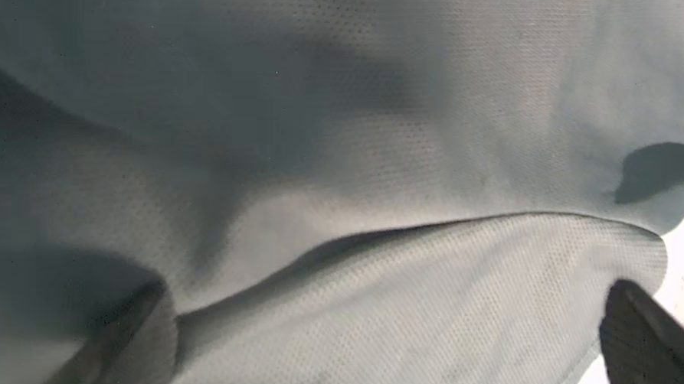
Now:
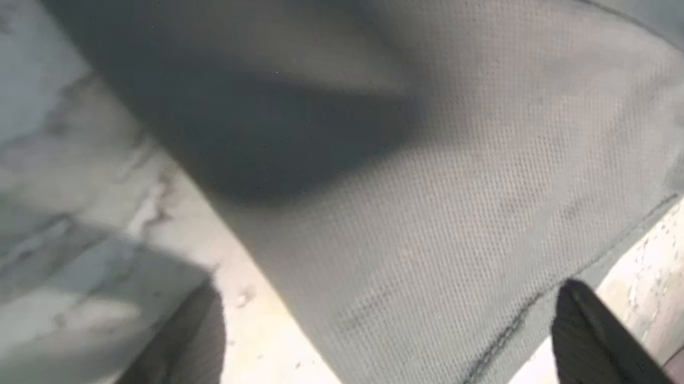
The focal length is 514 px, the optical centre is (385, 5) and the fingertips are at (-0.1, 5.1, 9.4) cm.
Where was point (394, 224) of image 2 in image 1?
out of view
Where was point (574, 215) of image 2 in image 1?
[520, 363]
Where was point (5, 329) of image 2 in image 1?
out of view
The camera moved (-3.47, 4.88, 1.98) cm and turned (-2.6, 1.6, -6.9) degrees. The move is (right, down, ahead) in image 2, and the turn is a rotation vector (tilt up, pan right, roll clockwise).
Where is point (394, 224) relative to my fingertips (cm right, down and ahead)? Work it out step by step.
In image 1: out of view, so can't triangulate
Depth by eye ≈ 10.5 cm
Right of the camera ≈ 0.2 cm
Down from the camera ≈ 4.2 cm
Offset = (right, down, depth) − fingertips = (0.2, 4.2, 10.5) − (-0.1, 5.1, 9.4) = (0.3, -0.9, 1.1) cm
If I closed now, would that point be between the fingertips? maybe
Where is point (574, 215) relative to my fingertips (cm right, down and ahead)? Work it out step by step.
In image 1: (520, 363)
Lens distortion: small, but non-square pixels can throw off triangulation
Depth by eye ≈ 14.3 cm
Right of the camera ≈ 5.3 cm
Down from the camera ≈ 5.4 cm
Offset = (right, down, depth) − fingertips = (5.3, 5.4, 14.3) − (-0.1, 5.1, 9.4) = (5.4, 0.3, 4.9) cm
If I closed now, would that point be between the fingertips? no
